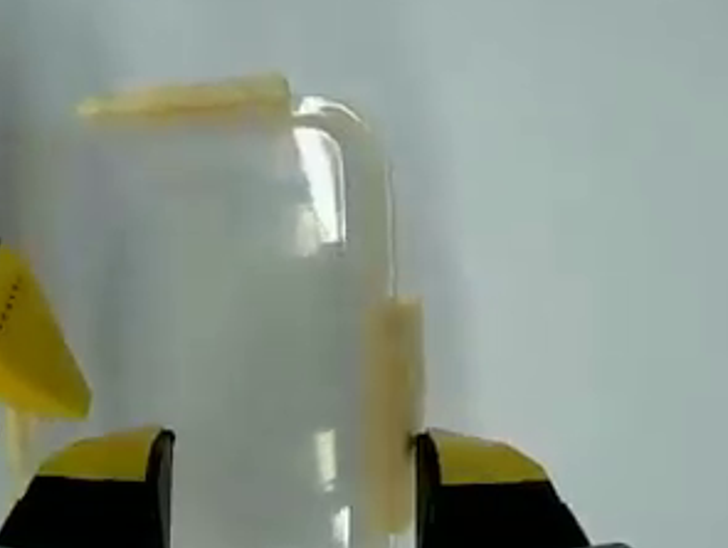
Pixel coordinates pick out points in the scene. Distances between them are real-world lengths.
the point at [275, 450]–the point at [346, 403] distance: 3.4 cm
depth of the point at [275, 450]: 19.9 cm
the point at [346, 403] depth estimate: 20.0 cm
the point at [173, 235] observed depth: 19.7 cm
range to the point at [277, 132]: 20.0 cm
camera range to the point at [257, 393]: 19.8 cm
line length the point at [277, 132] to the point at [104, 428]: 14.4 cm
the point at [104, 428] range from camera: 19.4 cm
